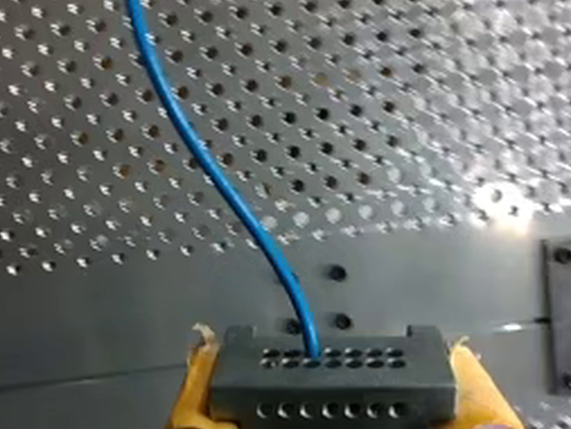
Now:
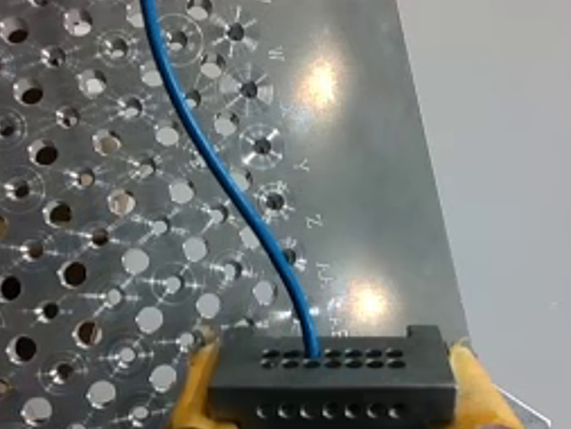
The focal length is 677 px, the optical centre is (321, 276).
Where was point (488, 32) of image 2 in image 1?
out of view
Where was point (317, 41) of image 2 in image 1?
out of view
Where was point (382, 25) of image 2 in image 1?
out of view
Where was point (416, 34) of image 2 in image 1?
out of view
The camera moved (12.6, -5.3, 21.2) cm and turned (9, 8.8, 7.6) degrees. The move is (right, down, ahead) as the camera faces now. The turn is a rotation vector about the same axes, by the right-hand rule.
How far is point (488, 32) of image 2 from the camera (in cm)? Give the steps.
Match in image 1: out of view, so can't triangulate
Depth by eye ~ 27.9 cm
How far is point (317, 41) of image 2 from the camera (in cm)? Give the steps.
Match in image 1: out of view, so can't triangulate
Depth by eye ~ 24.4 cm
